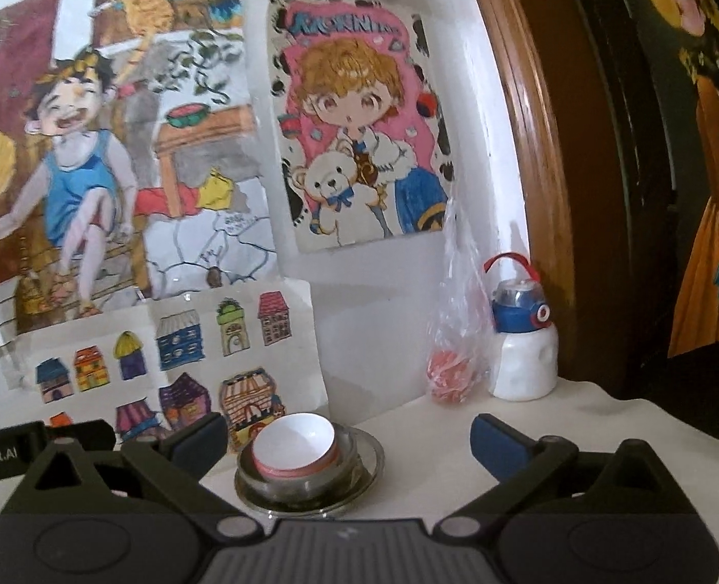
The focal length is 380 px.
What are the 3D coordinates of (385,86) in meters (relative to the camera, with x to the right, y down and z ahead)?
(0.037, -0.288, 0.475)

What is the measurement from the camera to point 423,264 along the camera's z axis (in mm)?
533

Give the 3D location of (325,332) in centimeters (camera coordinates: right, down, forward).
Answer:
(-4.3, 5.1, 47.6)

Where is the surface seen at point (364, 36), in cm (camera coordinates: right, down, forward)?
(1.0, -36.6, 45.2)

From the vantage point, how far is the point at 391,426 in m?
0.478

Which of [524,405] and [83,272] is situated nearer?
[83,272]

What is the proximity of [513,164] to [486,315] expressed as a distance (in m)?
0.258

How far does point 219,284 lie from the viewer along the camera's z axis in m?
0.407

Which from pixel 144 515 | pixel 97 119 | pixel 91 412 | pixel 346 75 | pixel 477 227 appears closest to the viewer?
pixel 144 515

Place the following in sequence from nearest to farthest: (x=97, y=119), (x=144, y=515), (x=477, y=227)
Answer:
(x=144, y=515) < (x=97, y=119) < (x=477, y=227)

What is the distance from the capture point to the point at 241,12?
370 millimetres

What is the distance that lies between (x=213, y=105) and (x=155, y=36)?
0.420 feet

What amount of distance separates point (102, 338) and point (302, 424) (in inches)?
9.60

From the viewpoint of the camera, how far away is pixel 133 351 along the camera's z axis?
0.364 meters

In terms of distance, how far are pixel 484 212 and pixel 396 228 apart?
0.173 m

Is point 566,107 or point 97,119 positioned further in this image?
point 566,107

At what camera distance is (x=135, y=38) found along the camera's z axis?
315mm

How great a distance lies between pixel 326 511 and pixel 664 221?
0.755 metres

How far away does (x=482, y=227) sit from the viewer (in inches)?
22.79

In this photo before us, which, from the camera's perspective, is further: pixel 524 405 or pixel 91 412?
pixel 524 405

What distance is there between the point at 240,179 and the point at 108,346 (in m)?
0.240

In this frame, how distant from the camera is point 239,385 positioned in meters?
0.428

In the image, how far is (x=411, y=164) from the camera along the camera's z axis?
508 mm
